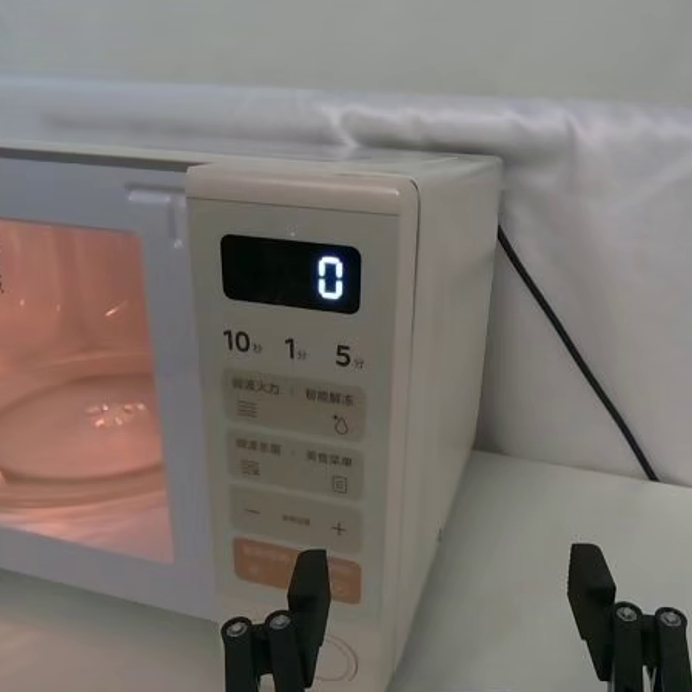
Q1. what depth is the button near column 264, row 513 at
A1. Maybe 25.5 centimetres.

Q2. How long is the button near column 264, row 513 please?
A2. 5.7 centimetres.

